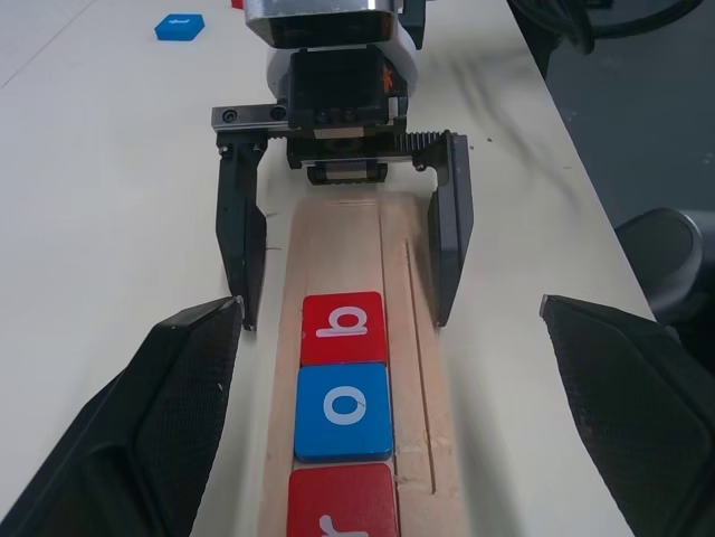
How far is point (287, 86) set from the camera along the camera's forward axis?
16.0 cm

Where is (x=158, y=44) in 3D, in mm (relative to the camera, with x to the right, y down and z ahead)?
(-162, -186, 353)

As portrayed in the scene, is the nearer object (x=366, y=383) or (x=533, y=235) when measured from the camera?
(x=366, y=383)

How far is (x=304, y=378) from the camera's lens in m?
0.14

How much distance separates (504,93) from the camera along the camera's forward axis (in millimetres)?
288

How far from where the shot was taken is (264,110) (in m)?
0.17

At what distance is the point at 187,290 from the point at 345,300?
72mm

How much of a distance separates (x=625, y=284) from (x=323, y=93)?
151 mm

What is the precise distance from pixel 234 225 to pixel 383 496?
10.7 cm

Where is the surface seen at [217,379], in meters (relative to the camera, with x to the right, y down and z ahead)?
(-0.027, 0.021, 0.085)

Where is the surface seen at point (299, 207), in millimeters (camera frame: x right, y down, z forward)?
(-28, -32, 217)

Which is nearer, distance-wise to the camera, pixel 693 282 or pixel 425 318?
pixel 425 318

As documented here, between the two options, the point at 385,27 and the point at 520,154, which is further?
the point at 520,154

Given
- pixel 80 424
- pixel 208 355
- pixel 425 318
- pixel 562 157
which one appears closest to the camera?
pixel 80 424

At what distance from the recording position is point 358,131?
0.528 feet

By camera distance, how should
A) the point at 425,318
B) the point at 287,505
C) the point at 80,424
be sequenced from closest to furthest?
the point at 80,424 → the point at 287,505 → the point at 425,318

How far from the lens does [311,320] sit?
16.1 cm

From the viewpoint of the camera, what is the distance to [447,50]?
0.33m

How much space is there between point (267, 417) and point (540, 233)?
148 millimetres

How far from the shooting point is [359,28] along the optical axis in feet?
0.42

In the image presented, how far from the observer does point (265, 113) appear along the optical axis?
6.57 inches

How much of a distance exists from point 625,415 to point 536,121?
23.5 centimetres
